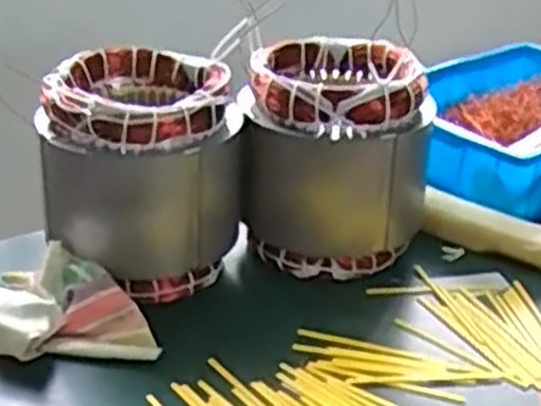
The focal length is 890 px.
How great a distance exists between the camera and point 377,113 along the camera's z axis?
65.8 centimetres

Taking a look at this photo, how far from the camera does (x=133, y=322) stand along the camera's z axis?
63.4cm

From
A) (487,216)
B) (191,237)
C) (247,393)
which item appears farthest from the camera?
(487,216)

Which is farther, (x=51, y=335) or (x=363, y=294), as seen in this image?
(x=363, y=294)

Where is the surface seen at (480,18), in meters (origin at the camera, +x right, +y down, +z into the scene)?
(0.385, -0.337, 1.644)

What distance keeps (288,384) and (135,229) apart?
16.1 cm

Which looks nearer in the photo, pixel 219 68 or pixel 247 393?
pixel 247 393

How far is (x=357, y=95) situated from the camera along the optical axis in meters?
0.650

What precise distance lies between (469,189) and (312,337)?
9.22 inches

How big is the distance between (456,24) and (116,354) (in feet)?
3.893

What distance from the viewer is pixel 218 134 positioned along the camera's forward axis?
2.152 ft

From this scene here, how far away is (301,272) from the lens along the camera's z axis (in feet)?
2.352

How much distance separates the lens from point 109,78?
2.356 feet

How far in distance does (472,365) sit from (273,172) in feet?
0.670

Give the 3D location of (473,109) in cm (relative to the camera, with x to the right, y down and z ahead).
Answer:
(20.4, -9.4, 90.2)

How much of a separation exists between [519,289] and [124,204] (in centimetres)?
32.1

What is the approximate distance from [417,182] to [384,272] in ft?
0.254

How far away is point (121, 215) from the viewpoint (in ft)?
2.128

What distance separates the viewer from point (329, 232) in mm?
715

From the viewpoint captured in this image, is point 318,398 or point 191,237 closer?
point 318,398

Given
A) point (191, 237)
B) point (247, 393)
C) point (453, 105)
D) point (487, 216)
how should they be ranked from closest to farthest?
point (247, 393) → point (191, 237) → point (487, 216) → point (453, 105)

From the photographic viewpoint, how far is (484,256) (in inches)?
29.85

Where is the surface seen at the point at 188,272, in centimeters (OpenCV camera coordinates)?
(-6.2, 5.3, 67.1)
